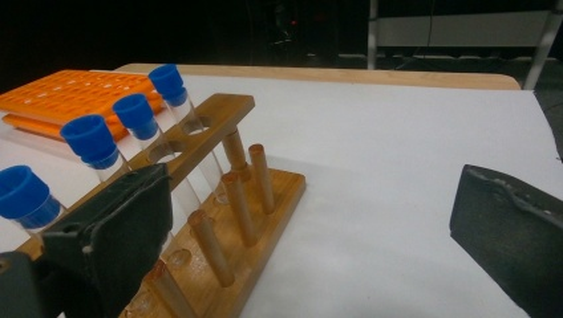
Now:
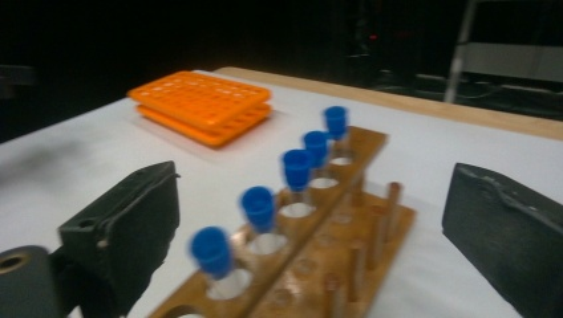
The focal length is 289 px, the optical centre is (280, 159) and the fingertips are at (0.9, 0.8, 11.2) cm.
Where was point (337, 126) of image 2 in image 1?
[168, 87]
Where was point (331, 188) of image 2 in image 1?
[174, 160]
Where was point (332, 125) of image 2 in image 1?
[160, 85]
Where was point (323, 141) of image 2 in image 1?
[138, 102]
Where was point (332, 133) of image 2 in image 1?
[166, 96]
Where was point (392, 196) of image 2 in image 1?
[256, 160]
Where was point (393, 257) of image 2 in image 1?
[279, 228]
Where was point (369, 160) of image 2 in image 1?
[228, 126]
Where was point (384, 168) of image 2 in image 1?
[281, 139]
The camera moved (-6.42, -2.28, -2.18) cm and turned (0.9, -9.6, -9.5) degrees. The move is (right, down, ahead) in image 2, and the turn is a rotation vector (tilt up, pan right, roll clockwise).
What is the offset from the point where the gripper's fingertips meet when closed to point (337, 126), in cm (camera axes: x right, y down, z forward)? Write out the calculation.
Match in image 1: (168, 87)
Lens distortion: small
With the camera's turn undone = (168, 87) rotated by (-0.9, 9.6, 9.5) degrees = (233, 82)
Shift in x = 233 - 337 = -104 px
Pixels from centre = 233 - 280 = -47 px
Depth = (focal length × move right - pixels from centre × move ahead) / shift = (289 × (-6.42) - (-47) × (-2.18)) / (-104) = (-1855.38 - 102.46) / (-104) = -1957.84 / (-104) = 18.8 cm
Right of the camera = (x - centre x) × depth / focal length = (337 - 280) × 18.8 / 289 = 3.7 cm
Down from the camera = (y - centre y) × depth / focal length = (126 - 159) × 18.8 / 289 = -2.1 cm
Offset = (right, down, depth) - fingertips = (3.7, -2.1, 18.8) - (0.9, 0.8, 11.2) = (2.8, -2.9, 7.6) cm
Would the fingertips close on that exact spot? no
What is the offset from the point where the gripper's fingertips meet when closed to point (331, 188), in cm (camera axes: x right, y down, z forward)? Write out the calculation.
Match in image 1: (174, 160)
Lens distortion: small
With the camera's turn undone = (174, 160) rotated by (-0.9, 9.6, 9.5) degrees = (227, 152)
Shift in x = 227 - 331 = -104 px
Pixels from centre = 227 - 280 = -53 px
Depth = (focal length × move right - pixels from centre × move ahead) / shift = (289 × (-6.42) - (-53) × (-2.18)) / (-104) = (-1855.38 - 115.54) / (-104) = -1970.92 / (-104) = 19.0 cm
Right of the camera = (x - centre x) × depth / focal length = (331 - 280) × 19.0 / 289 = 3.4 cm
Down from the camera = (y - centre y) × depth / focal length = (188 - 159) × 19.0 / 289 = 1.9 cm
Offset = (right, down, depth) - fingertips = (3.4, 1.9, 19.0) - (0.9, 0.8, 11.2) = (2.5, 1.1, 7.8) cm
Would the fingertips close on that exact spot? no
